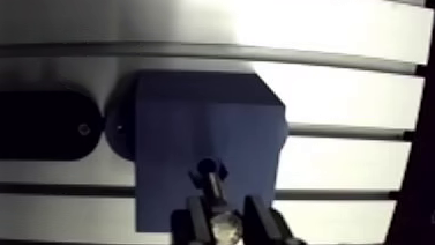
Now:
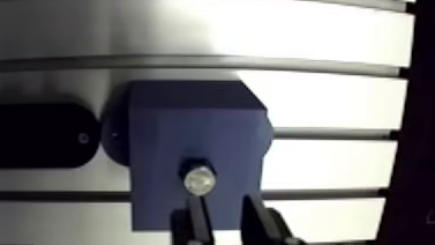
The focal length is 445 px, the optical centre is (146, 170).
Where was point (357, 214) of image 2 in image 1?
[366, 216]
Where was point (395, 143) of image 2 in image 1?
[409, 144]
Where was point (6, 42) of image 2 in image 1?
[5, 25]
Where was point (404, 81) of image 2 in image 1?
[421, 79]
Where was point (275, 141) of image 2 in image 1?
[289, 139]
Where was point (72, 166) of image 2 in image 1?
[71, 159]
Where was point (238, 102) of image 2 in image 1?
[253, 97]
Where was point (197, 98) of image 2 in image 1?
[208, 91]
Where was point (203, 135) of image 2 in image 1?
[213, 131]
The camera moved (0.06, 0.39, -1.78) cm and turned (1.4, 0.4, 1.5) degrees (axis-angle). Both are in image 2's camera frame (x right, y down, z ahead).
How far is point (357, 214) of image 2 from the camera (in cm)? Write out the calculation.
Same point in image 1: (366, 216)
Lens distortion: too large to triangulate
Depth ≈ 33.4 cm
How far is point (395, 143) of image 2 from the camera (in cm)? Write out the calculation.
Same point in image 1: (409, 144)
Lens distortion: too large to triangulate
Depth ≈ 30.8 cm
